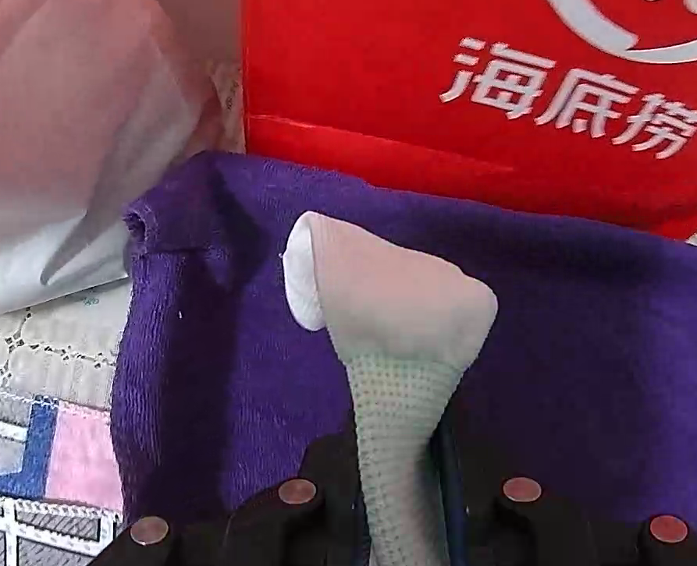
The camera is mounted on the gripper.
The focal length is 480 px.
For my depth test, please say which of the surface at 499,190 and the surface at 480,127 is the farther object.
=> the surface at 499,190
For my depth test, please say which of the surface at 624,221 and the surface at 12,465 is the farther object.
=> the surface at 624,221
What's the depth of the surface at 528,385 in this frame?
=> 18.1 centimeters
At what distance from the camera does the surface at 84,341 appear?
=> 16.7 centimeters
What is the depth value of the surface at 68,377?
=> 15.9 centimeters
